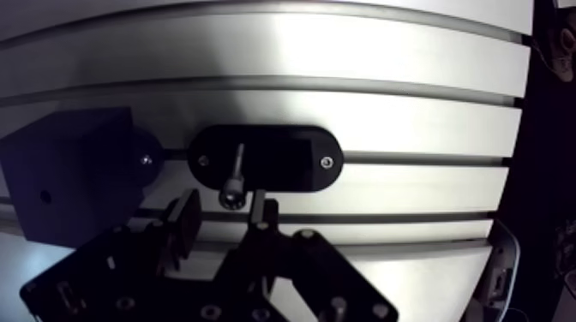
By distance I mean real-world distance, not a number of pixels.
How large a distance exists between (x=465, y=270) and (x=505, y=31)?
20.3 centimetres

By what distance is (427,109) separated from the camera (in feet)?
0.685

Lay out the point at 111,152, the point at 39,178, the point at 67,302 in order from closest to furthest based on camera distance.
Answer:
the point at 67,302
the point at 39,178
the point at 111,152

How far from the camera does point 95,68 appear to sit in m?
0.197

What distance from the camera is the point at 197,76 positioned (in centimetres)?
20.2

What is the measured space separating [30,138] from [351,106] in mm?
207

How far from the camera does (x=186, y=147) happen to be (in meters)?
0.222

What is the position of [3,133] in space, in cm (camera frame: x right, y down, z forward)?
(-25.5, -3.3, 21.6)

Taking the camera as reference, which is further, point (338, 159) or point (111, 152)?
point (338, 159)

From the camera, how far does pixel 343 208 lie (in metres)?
0.239

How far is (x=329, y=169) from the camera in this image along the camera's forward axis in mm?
214

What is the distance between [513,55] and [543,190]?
1.583 meters

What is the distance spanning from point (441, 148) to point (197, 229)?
0.175 m

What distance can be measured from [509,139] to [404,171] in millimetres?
96

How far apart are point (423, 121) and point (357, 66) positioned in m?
0.061

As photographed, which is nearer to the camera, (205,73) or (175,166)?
(205,73)

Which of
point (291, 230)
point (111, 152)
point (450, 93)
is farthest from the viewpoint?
point (291, 230)

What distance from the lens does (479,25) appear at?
0.621 ft

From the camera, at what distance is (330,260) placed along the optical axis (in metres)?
0.114

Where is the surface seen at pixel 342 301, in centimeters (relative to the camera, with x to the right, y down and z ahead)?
(1.8, 4.0, 9.3)

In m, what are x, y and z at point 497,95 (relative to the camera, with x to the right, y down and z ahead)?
(0.164, -0.057, 0.209)

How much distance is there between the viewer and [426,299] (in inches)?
10.44

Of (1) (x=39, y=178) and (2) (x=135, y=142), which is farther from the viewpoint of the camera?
(2) (x=135, y=142)
